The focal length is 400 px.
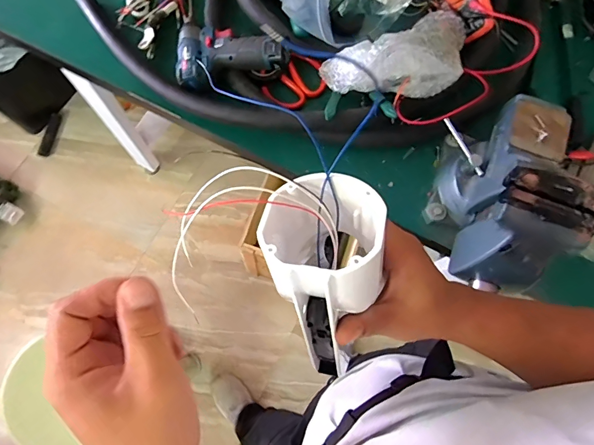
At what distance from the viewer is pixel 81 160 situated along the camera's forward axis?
60.54 inches

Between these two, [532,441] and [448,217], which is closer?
[532,441]

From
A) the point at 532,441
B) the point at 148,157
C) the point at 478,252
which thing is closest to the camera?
the point at 532,441

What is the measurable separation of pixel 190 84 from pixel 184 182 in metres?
0.89

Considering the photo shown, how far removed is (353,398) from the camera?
44.0 cm

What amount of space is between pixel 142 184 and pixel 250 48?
40.06 inches

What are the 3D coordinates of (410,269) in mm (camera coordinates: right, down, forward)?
(80, 34, 289)

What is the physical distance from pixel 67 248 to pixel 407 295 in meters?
1.52

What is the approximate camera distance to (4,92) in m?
1.35

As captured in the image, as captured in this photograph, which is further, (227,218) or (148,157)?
(227,218)

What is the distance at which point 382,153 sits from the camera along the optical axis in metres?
0.68

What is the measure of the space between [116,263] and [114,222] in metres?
0.22

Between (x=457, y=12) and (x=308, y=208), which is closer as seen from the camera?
(x=308, y=208)

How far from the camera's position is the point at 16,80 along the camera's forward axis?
138.3 centimetres

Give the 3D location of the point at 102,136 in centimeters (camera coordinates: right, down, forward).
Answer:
(-79.1, -34.8, 158.0)

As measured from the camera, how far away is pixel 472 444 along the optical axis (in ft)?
0.93

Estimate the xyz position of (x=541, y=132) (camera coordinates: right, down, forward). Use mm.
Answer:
(330, -122, 560)

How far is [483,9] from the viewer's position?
677mm

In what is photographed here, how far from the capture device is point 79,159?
1.53 meters

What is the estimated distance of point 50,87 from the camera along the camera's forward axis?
150.8 cm

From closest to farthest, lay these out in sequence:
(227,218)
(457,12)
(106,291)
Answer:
(106,291) < (457,12) < (227,218)

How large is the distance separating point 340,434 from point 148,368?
0.27 m

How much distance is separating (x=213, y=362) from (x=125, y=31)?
1.04 m
